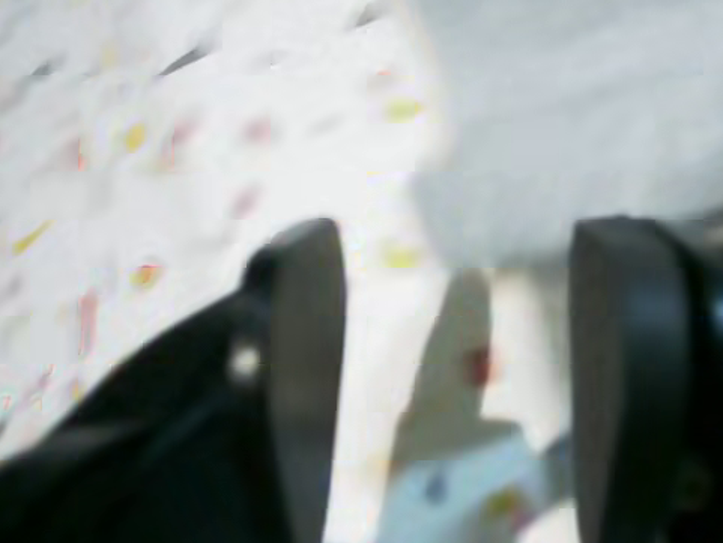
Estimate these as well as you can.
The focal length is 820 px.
What's the camera's distance to pixel (50, 415)? Reply in plain English.
About 279 millimeters from the camera.
Say the depth of pixel (601, 56). Reply in plain English.
The camera is 157 millimeters from pixel (601, 56).
Which would the camera see as farther away: pixel (2, 322) or pixel (585, 103)? Reply in plain English.
It's pixel (2, 322).
Looking at this photo, what's the depth of pixel (220, 254)? Reply in plain English.
Approximately 230 millimeters.
How far is pixel (50, 415) located from pixel (601, 56)? Reply in plain English.
210 millimeters
How far is pixel (220, 254) located from pixel (571, 84)? Reply in plain English.
It comes to 110 millimeters.
Quick sanity check: pixel (496, 17) more than 360 millimeters out from the camera? Yes or no?
no
What is the depth value of pixel (571, 84)? Reply in plain English.
Estimated at 161 millimeters.
